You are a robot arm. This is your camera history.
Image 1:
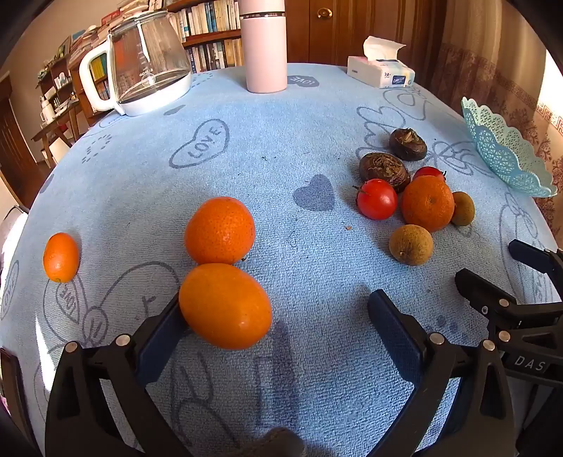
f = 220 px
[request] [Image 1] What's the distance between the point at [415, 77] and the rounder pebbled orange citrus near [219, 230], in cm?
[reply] 131.1 cm
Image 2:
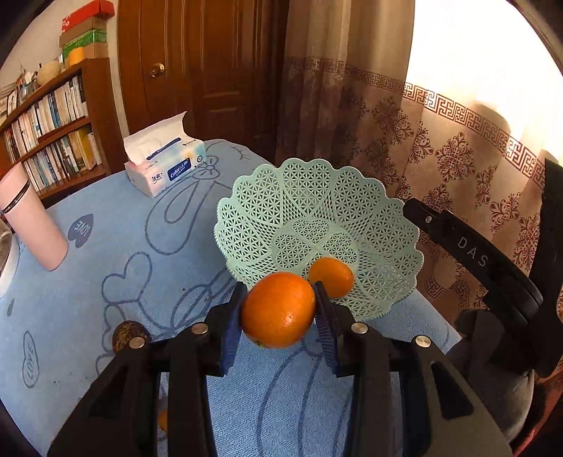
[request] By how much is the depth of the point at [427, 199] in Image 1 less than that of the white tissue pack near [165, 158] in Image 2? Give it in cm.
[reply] 18.3 cm
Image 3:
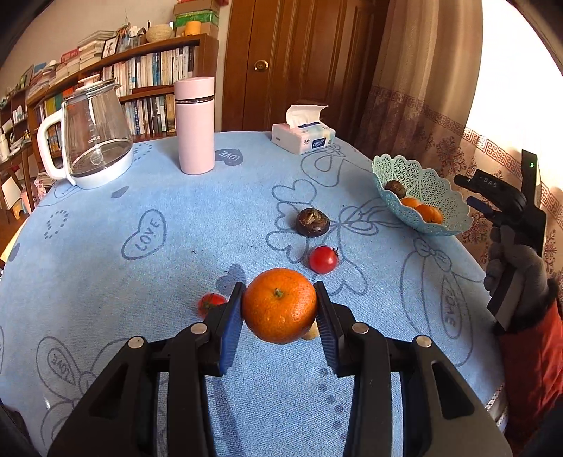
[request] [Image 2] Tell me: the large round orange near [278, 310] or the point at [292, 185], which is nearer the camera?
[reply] the large round orange near [278, 310]
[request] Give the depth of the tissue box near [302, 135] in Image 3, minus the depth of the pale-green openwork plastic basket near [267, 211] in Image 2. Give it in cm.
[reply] 14.6 cm
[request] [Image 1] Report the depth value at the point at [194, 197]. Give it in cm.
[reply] 15.4 cm
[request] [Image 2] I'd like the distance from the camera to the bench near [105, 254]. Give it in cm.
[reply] 21.9 cm
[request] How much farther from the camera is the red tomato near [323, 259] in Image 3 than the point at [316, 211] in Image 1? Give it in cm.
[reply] 7.2 cm
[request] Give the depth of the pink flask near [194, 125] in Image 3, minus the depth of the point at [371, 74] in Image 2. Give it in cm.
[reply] -24.0 cm
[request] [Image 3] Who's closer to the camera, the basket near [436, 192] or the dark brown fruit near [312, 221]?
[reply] the dark brown fruit
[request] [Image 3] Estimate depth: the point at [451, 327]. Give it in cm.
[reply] 17.6 cm
